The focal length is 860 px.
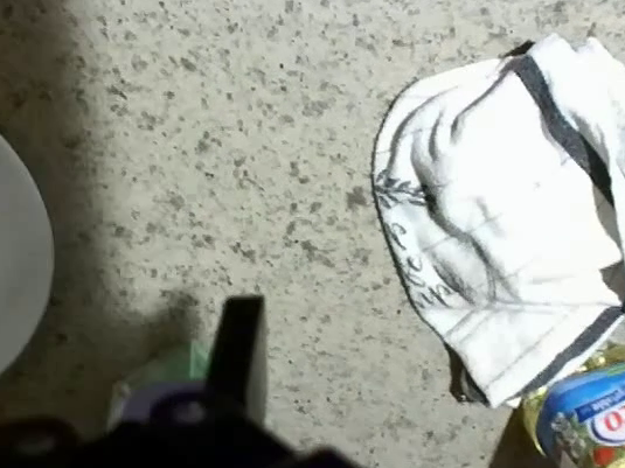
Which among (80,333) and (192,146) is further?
(80,333)

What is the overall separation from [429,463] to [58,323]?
0.904 feet

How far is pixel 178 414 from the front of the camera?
114 millimetres

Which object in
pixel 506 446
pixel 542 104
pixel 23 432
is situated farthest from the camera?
pixel 506 446

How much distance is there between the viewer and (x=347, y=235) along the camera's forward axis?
1.783 feet

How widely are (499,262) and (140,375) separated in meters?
0.237

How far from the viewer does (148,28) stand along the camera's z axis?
0.483 m

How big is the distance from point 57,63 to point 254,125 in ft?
0.379

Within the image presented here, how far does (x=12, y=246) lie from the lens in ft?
1.664

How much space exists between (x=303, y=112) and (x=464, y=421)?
0.252m

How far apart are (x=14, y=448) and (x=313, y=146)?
1.390 feet

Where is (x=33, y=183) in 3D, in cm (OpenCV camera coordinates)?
(-15.9, -2.9, 49.3)

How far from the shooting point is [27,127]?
0.495 m

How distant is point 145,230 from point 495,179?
0.698ft

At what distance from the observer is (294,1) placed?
1.600 ft

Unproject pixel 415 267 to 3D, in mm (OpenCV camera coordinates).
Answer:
(66, 22, 547)

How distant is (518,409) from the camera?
1.982ft

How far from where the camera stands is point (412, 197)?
0.522 meters

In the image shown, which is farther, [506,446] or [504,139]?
[506,446]

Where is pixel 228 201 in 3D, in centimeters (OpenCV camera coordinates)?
(-5.1, -2.0, 52.6)

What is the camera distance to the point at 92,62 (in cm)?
48.6

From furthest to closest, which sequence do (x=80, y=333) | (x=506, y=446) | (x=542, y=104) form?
1. (x=506, y=446)
2. (x=80, y=333)
3. (x=542, y=104)
